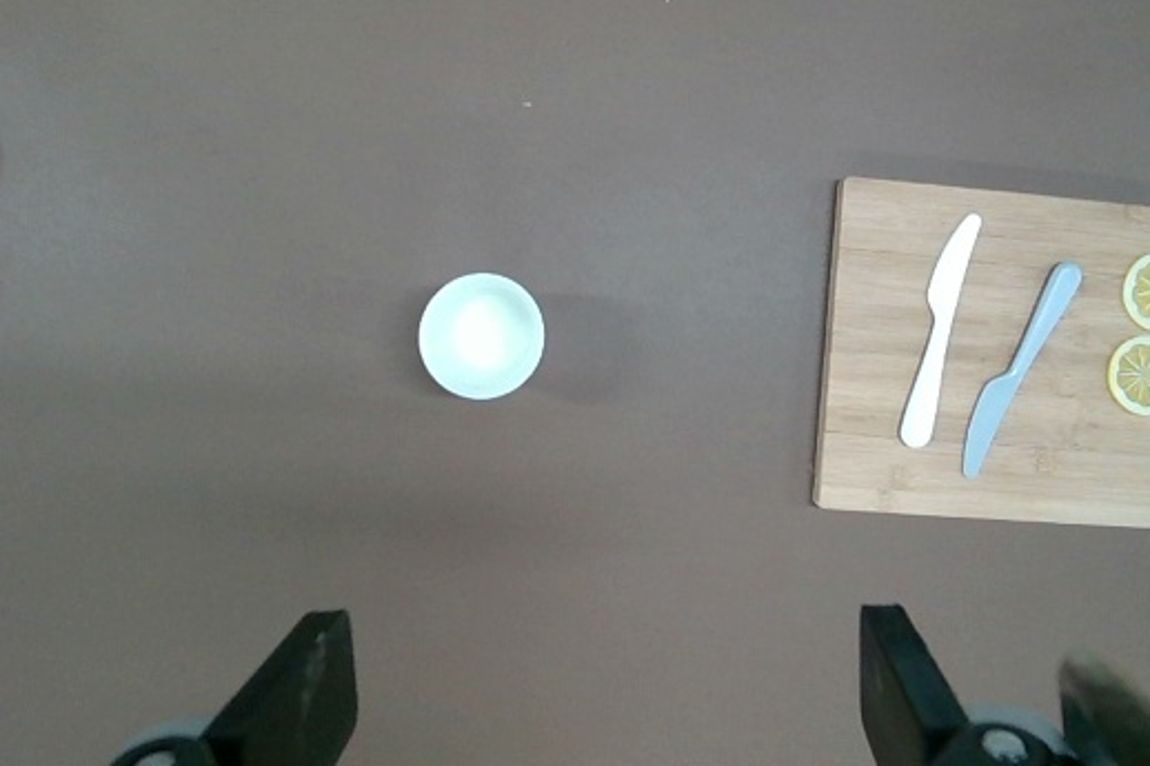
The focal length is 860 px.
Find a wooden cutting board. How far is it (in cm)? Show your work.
Location: (1035, 354)
Edges: (1028, 519), (1053, 198)
Apparent size = sqrt((1053 - 1028)^2 + (519 - 198)^2) = 322 px
Physical size ≈ 23.8 cm
Depth = focal length * physical size / apparent size = 860 * 23.8 / 322 = 63.6 cm
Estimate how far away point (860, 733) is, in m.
0.623
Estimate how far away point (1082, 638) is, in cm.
63.9
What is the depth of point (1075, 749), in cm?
11.0
